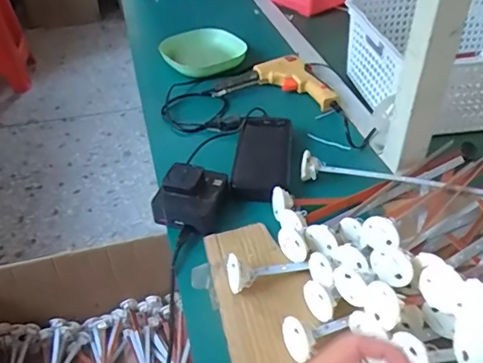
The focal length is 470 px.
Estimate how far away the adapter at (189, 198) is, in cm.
55.7
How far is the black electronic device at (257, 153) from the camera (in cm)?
62.7
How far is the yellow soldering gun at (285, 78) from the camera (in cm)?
78.4
